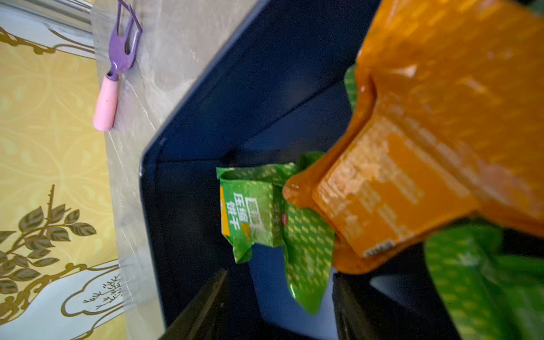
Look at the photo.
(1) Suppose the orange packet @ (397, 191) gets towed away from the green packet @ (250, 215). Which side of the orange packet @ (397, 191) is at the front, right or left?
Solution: Right.
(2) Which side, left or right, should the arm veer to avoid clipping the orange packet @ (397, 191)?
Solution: Left.
